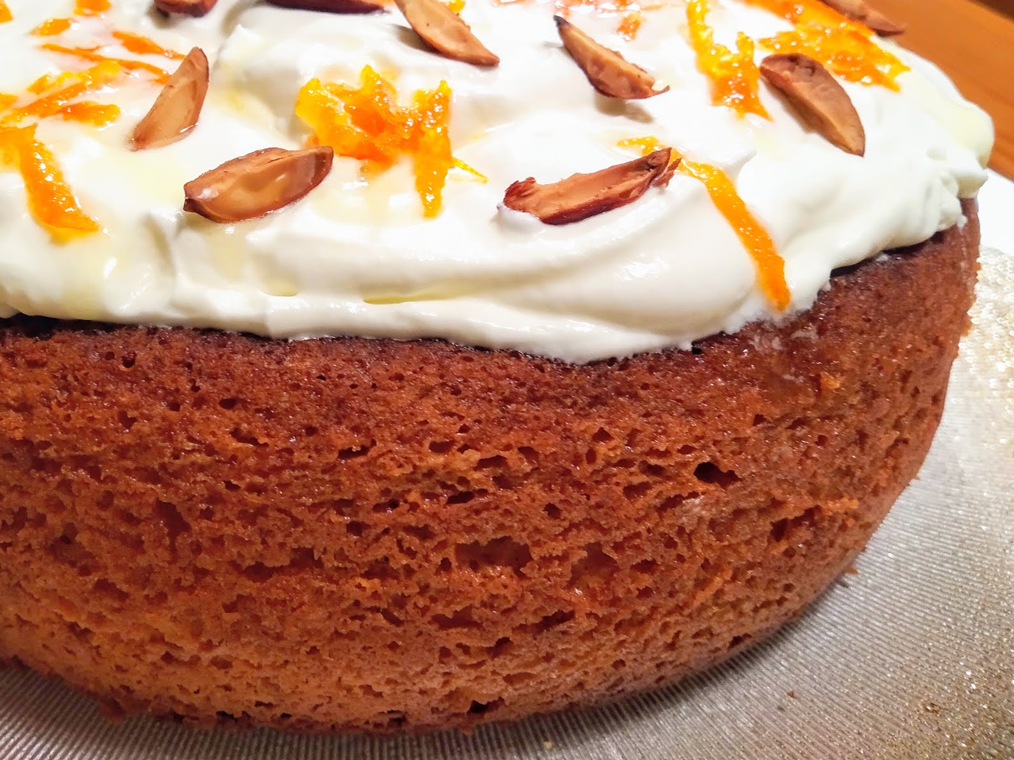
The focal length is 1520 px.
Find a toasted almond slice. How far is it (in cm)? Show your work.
Pixel: (592, 190)
Endpoints: (512, 209), (678, 165)
Apparent size = sqrt((678 - 512)**2 + (209 - 165)**2) = 172 px
True size ~ 2.5 cm
Distance = focal length * true size / apparent size = 1520 * 2.5 / 172 = 22.1 cm
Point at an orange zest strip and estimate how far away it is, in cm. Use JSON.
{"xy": [13, 154], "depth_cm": 22.8}
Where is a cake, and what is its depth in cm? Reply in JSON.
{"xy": [358, 300], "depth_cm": 22.0}
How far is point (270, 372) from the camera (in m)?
0.22
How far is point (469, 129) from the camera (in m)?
0.24
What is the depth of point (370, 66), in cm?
24.4
